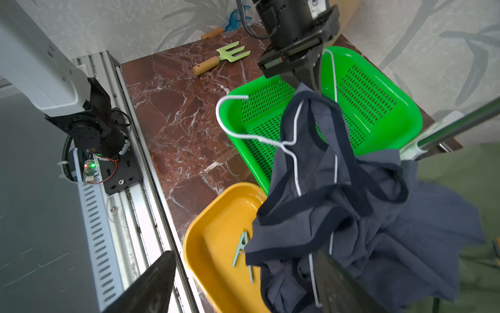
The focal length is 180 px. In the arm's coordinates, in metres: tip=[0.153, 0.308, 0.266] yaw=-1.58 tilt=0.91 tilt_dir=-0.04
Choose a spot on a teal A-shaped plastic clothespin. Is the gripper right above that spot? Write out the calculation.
Teal A-shaped plastic clothespin: pixel (238, 249)
Going straight down, the gripper lands at: (238, 251)
Offset right in the image ≈ 0.000 m
Offset up in the image ≈ 0.003 m
Image right, in the arm's axes = (cos(yaw), sin(yaw)) = (cos(-1.58), sin(-1.58)) = (-0.009, -1.000)
Image up, in the arm's axes = (-sin(yaw), cos(yaw)) = (1.000, -0.009)
Move = offset right * image right + offset up * image up = 0.000 * (-0.009, -1.000) + 0.003 * (1.000, -0.009) = (0.003, 0.000) m
New position = tip + move = (0.153, 0.308) + (0.003, 0.000) = (0.156, 0.308) m
Length of the move = sqrt(0.003^2 + 0.000^2) = 0.003 m
Lined up (within 0.02 m)? 0.003 < 0.02, so yes
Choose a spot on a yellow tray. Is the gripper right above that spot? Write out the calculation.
Yellow tray: pixel (216, 229)
Going straight down, the gripper lands at: (238, 251)
Offset right in the image ≈ -0.043 m
Offset up in the image ≈ 0.035 m
Image right, in the arm's axes = (cos(yaw), sin(yaw)) = (cos(-1.58), sin(-1.58)) = (-0.009, -1.000)
Image up, in the arm's axes = (-sin(yaw), cos(yaw)) = (1.000, -0.009)
Move = offset right * image right + offset up * image up = -0.043 * (-0.009, -1.000) + 0.035 * (1.000, -0.009) = (0.035, 0.043) m
New position = tip + move = (0.153, 0.308) + (0.035, 0.043) = (0.188, 0.351) m
Length of the move = sqrt(0.035^2 + 0.043^2) = 0.055 m
Lined up (within 0.02 m)? 0.055 >= 0.02, so no
